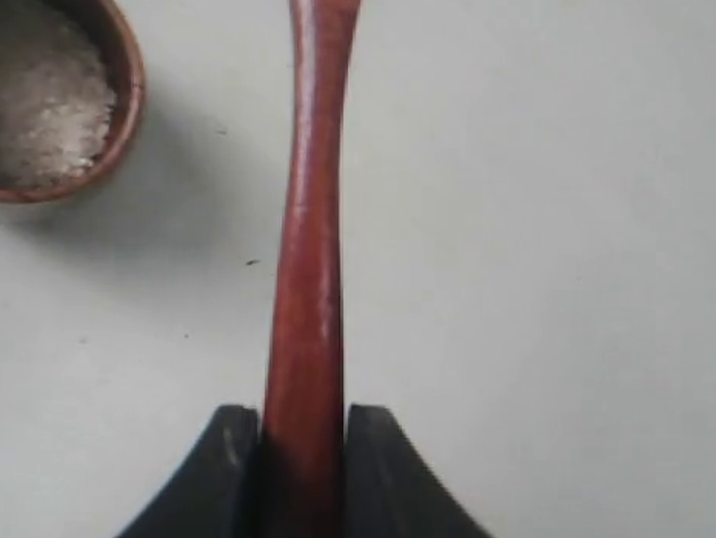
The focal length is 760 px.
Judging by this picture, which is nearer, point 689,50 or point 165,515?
point 165,515

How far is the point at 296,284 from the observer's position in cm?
10.9

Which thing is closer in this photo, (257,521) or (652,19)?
(257,521)

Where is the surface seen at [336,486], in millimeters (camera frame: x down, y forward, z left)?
(30, 107, 3)

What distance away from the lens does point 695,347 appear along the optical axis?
39.9 centimetres

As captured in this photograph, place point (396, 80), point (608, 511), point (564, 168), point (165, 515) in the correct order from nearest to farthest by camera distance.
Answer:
point (165, 515) < point (396, 80) < point (564, 168) < point (608, 511)

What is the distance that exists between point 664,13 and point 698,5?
2.2 centimetres

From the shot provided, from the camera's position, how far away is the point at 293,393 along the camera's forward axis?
0.106m

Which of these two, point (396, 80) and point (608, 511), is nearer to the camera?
point (396, 80)

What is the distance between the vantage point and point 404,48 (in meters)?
0.322

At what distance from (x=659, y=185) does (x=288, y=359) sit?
322 mm

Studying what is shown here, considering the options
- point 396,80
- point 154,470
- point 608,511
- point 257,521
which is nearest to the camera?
point 257,521

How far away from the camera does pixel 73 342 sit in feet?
0.892

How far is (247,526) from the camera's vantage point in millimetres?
95

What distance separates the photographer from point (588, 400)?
373mm

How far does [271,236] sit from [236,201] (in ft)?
0.066

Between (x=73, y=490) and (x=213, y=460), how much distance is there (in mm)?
206

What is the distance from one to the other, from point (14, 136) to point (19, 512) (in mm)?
136

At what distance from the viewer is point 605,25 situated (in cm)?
36.4

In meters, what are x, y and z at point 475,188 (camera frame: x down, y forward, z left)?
(-0.036, 0.340, -0.052)

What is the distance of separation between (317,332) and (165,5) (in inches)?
8.42

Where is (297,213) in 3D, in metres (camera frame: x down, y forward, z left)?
(-0.008, 0.111, 0.009)

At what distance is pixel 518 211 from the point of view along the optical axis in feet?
1.148
